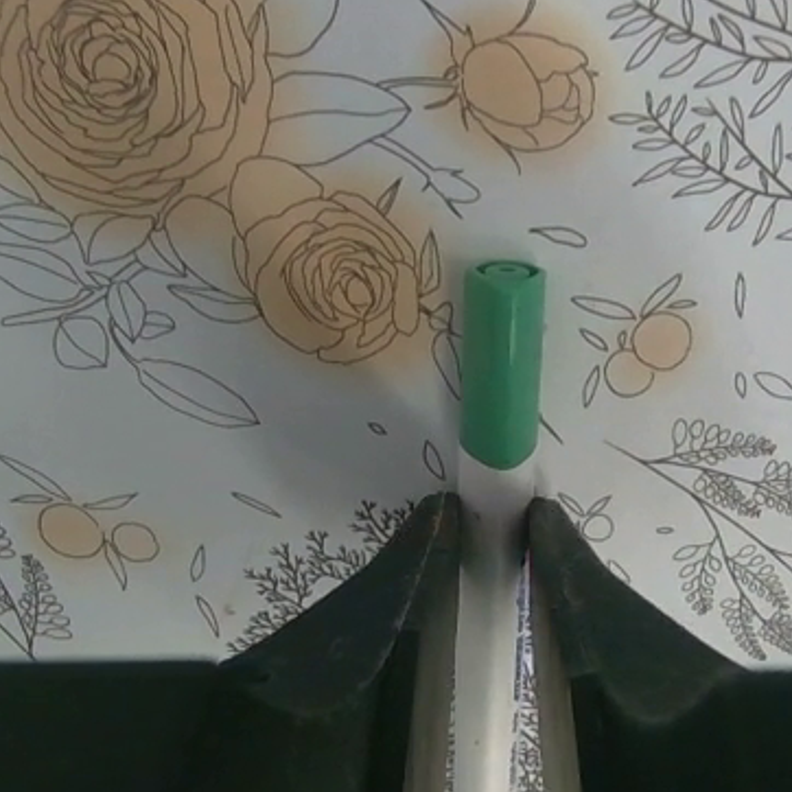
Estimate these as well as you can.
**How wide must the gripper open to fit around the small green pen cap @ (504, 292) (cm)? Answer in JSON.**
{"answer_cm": 1.2}

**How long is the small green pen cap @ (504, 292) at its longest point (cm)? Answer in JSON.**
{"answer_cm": 3.3}

